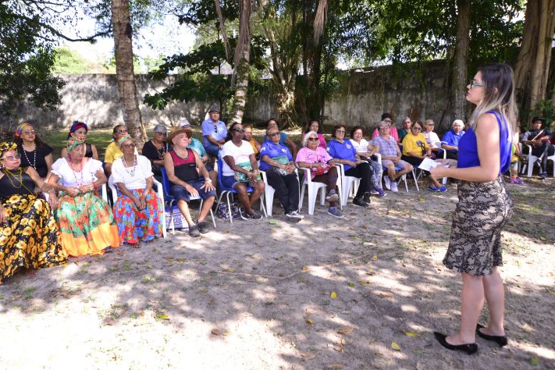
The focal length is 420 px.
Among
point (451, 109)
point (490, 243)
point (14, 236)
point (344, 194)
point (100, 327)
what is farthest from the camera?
point (451, 109)

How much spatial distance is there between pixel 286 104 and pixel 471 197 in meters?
13.7

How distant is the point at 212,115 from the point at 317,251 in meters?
3.52

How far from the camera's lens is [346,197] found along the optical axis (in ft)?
21.3

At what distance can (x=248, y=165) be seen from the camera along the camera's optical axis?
588 centimetres

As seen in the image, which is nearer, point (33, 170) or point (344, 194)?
point (33, 170)

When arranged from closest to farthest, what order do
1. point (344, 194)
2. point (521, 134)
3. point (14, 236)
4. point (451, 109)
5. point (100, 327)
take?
point (100, 327) → point (14, 236) → point (344, 194) → point (521, 134) → point (451, 109)

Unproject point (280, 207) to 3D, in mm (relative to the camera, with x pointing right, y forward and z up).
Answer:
(47, 6364, -339)

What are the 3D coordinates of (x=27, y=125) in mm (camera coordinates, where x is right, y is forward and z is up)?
(-2833, 4726, 677)

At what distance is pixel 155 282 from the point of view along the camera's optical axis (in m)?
3.71

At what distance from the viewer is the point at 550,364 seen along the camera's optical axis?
2.57 metres

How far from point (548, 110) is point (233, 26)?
29.7ft

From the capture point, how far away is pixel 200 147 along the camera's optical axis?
629 centimetres

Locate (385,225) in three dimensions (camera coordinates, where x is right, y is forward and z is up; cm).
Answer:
(137, 536, -52)

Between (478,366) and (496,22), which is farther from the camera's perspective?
(496,22)

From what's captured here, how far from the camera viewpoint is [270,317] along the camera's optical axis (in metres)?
3.13

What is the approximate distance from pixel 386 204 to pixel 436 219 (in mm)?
964

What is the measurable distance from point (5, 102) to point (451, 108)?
12.8m

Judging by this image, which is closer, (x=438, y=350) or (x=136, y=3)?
(x=438, y=350)

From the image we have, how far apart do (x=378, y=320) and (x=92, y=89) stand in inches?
663

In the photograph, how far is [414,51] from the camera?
38.5 feet

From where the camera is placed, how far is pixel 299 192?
5.95m

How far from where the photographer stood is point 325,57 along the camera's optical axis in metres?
11.5
